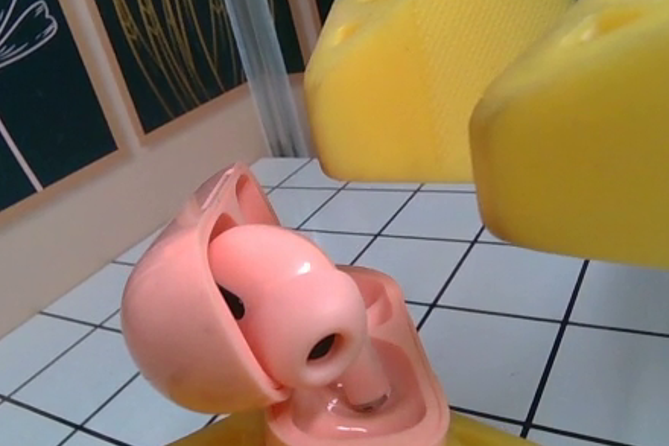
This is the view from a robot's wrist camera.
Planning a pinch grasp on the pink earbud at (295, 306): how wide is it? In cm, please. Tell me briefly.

Somewhere near 1.4 centimetres.

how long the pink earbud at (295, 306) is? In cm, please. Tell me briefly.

close to 2.5 centimetres

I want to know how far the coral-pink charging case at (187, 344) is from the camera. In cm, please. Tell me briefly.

Around 6.6 centimetres.

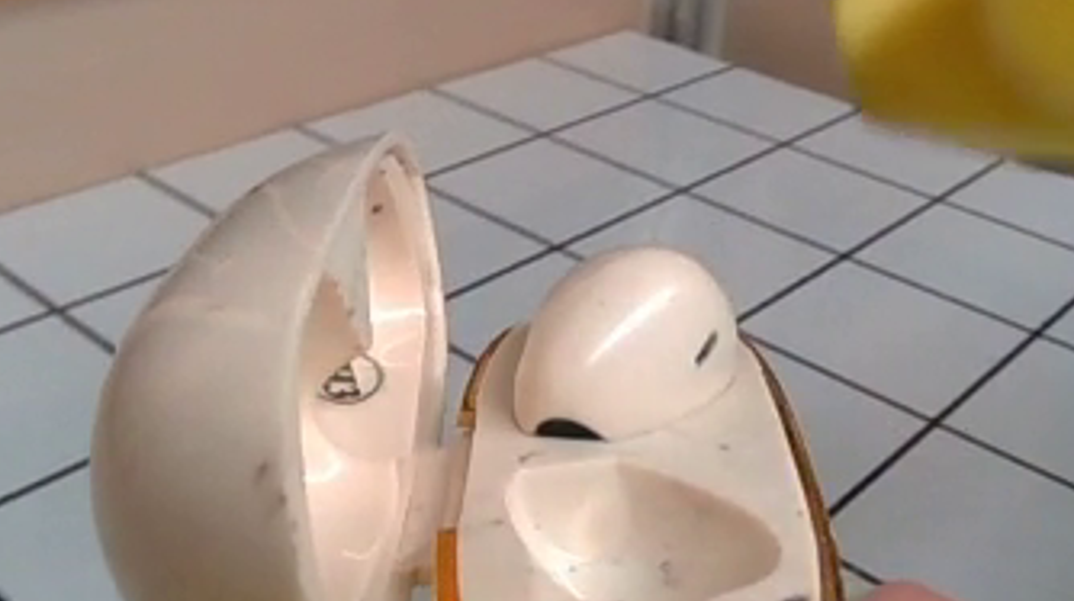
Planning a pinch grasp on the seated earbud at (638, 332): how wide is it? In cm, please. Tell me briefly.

Somewhere near 1.5 centimetres.

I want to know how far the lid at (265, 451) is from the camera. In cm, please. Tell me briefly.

Around 5.9 centimetres.

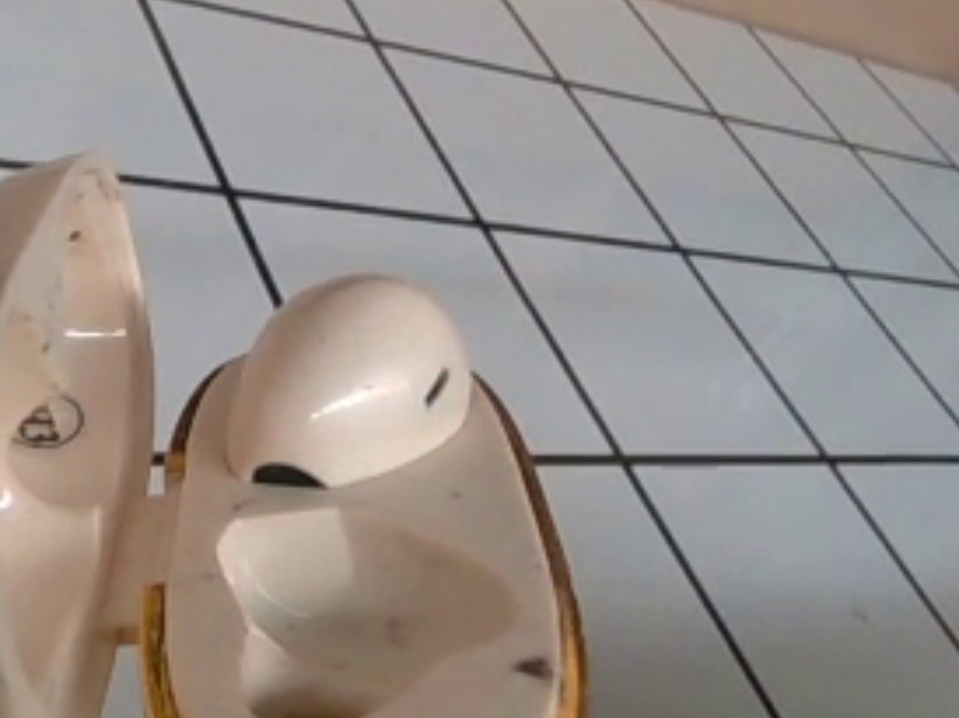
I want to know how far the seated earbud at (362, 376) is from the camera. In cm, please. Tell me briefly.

Around 8.4 centimetres.

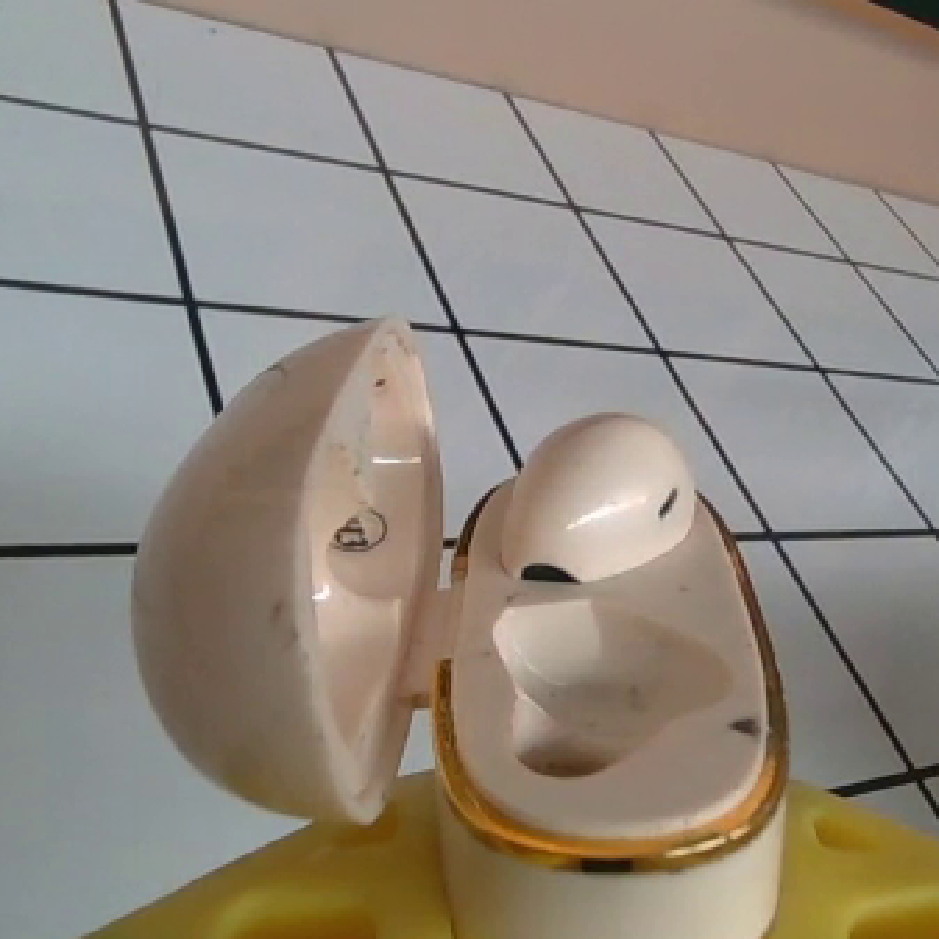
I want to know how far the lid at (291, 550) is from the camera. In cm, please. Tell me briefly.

Around 5.9 centimetres.

